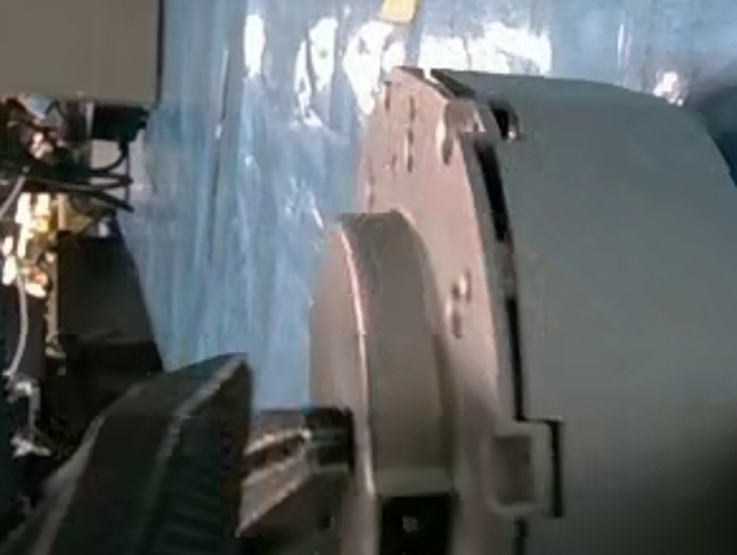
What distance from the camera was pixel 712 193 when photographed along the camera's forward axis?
9.5 centimetres

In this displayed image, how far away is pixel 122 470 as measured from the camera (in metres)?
0.08

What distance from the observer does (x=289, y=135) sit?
361 millimetres

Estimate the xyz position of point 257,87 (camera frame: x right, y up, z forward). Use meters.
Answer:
(-0.047, 0.079, 0.423)

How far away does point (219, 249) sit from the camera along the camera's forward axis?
502mm

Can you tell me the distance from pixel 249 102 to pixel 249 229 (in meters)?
0.06

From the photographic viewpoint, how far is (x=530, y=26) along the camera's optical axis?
0.592 feet

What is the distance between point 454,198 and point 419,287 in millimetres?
12

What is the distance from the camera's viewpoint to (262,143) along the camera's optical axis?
0.41 metres

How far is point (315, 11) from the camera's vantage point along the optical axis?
328mm

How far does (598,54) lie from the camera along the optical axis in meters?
0.16

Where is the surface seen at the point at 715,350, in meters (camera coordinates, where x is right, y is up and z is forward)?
(0.030, -0.006, 0.086)

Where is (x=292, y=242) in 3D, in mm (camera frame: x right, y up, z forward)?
(-27, 12, 357)

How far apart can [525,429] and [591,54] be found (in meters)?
0.09

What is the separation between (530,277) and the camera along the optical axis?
0.285ft
